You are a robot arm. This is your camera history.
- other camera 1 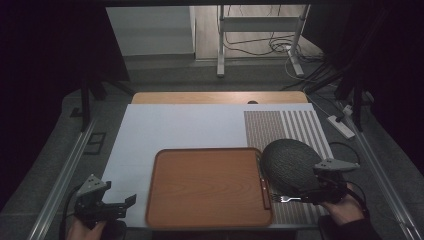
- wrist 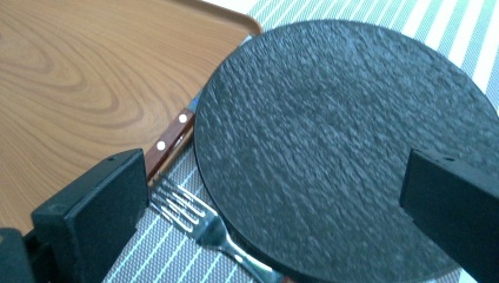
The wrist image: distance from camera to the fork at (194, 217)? 174 millimeters.
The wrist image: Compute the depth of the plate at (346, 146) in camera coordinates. 176 millimeters.
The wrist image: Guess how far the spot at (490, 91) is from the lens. 209 millimeters.
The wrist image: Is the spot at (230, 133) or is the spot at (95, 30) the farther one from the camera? The spot at (95, 30).
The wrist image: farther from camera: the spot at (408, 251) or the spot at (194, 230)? The spot at (194, 230).
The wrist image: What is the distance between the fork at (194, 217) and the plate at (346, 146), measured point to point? 115 millimeters.
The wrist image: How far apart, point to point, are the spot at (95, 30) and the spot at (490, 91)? 377 millimeters.
